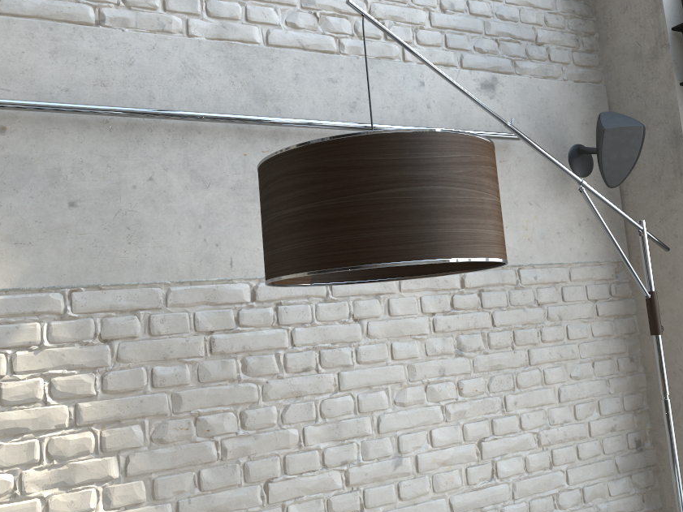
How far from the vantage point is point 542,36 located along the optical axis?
3.01 m

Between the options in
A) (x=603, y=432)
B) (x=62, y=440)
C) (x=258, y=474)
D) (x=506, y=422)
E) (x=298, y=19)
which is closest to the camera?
(x=62, y=440)

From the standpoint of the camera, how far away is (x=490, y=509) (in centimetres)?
260

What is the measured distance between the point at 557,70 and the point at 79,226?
6.74ft

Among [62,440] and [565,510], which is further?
[565,510]

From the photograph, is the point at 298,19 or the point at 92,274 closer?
the point at 92,274

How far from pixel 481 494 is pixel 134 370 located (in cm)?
131

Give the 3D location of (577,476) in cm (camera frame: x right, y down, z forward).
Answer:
(91, 85, 280)

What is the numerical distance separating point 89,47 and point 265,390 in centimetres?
117

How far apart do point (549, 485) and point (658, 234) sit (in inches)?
43.7

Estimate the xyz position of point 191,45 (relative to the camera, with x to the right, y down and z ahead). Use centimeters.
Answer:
(-48, -67, 227)

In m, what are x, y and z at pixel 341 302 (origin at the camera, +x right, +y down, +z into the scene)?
(0.00, 0.15, 2.42)

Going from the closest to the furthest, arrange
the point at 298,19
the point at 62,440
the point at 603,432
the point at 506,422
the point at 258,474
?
the point at 62,440 → the point at 258,474 → the point at 298,19 → the point at 506,422 → the point at 603,432

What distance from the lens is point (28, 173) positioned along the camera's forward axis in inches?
79.1

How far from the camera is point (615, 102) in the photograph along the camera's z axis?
10.2ft

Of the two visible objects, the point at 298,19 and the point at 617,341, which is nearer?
the point at 298,19

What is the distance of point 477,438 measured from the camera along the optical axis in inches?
102

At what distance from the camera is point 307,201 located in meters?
1.45

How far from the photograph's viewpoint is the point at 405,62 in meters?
2.67

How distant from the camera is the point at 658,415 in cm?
299

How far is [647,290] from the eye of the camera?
258 centimetres

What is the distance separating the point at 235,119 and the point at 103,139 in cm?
40

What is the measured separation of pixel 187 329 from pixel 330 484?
2.24 feet
